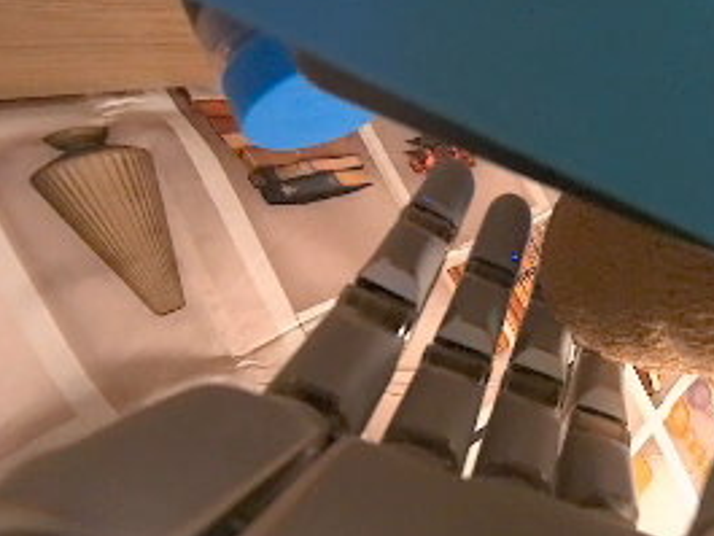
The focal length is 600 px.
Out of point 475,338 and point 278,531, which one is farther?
point 475,338

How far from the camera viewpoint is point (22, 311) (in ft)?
1.675

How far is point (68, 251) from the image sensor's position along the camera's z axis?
1.741ft

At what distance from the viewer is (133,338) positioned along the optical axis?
53.4cm

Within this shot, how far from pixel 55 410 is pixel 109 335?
0.059 meters

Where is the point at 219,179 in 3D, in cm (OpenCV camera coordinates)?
(-10.3, -6.6, 58.1)

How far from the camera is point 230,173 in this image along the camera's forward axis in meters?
0.586

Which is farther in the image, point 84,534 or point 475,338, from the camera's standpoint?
point 475,338

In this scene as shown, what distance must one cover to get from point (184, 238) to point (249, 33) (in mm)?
338

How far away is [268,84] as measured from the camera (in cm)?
23.9

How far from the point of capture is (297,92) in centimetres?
24.4

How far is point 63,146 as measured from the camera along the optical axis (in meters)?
0.542

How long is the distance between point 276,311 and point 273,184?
0.343 feet

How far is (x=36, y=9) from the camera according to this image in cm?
46.9

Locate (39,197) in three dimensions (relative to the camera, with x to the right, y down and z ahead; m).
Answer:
(-0.207, -0.041, 0.531)

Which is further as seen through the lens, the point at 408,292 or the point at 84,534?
the point at 408,292

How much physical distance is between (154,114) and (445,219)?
1.599 feet

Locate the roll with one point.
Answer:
[677, 297]
